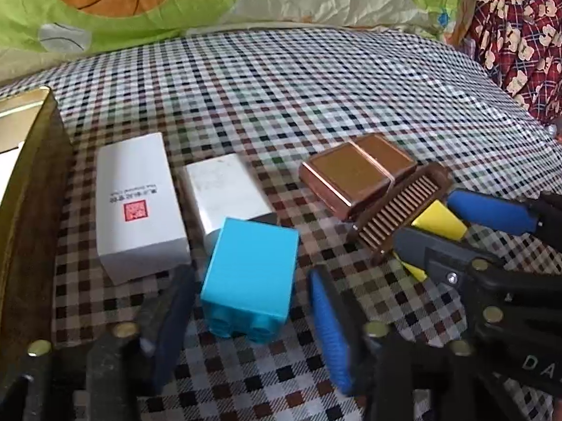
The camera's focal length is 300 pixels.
**Hit the gold tin tray at [14, 301] from its right side, as seen in the image: would it move toward the picture's middle?**
No.

**To slide the blue toy brick at [246, 291] horizontally in the image until it touches the brown comb at [429, 183], which way does the blue toy brick at [246, 291] move, right or left?**
Right.

**Is it wrong to say the brown comb at [429, 183] isn't to the right of the blue toy brick at [246, 291]?**
Yes.

**A horizontal line sweeps down the photo from the top edge. Which of the blue toy brick at [246, 291] or the brown comb at [429, 183] does it touch first?**
The brown comb.

